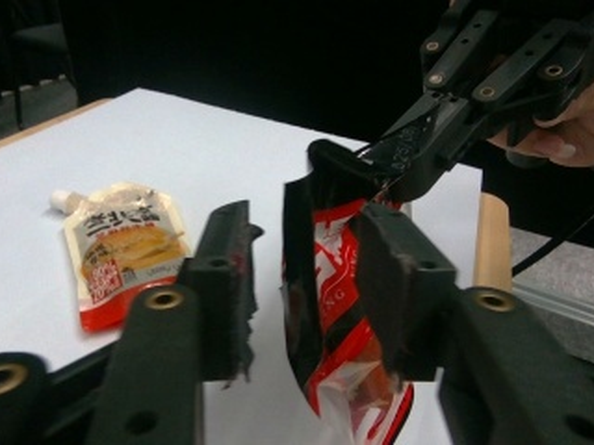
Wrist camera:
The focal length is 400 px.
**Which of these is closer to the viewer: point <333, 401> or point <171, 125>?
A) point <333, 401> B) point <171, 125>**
A

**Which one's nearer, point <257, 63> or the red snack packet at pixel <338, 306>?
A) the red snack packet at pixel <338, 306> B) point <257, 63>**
A

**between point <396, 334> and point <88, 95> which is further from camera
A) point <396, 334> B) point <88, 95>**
B

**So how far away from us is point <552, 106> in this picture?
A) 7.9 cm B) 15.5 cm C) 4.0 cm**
B

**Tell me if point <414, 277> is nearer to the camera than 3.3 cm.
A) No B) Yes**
A

